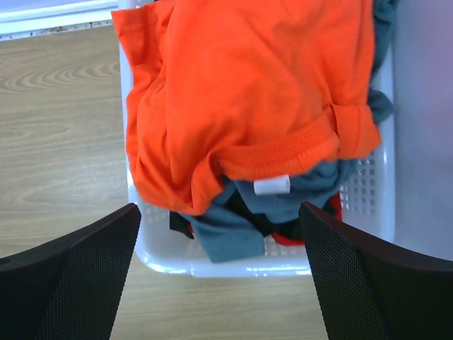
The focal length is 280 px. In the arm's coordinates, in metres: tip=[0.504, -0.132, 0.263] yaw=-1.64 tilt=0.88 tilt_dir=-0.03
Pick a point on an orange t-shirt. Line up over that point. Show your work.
Orange t-shirt: pixel (249, 91)
Spot straight below the gripper: (228, 193)
Offset right in the image ≈ 0.019 m
Offset up in the image ≈ 0.078 m
Image right, in the arm's axes = (cos(yaw), sin(yaw)) = (cos(-1.64), sin(-1.64)) = (-0.069, -0.998)
Image up, in the arm's axes = (-sin(yaw), cos(yaw)) = (0.998, -0.069)
Move = offset right * image right + offset up * image up = 0.019 * (-0.069, -0.998) + 0.078 * (0.998, -0.069) = (0.077, -0.024) m
New position = tip + move = (0.504, -0.132) + (0.077, -0.024) = (0.581, -0.156) m
Length of the move = sqrt(0.077^2 + (-0.024)^2) = 0.081 m
Lined up to begin with (within 0.02 m)? 0.081 >= 0.02, so no
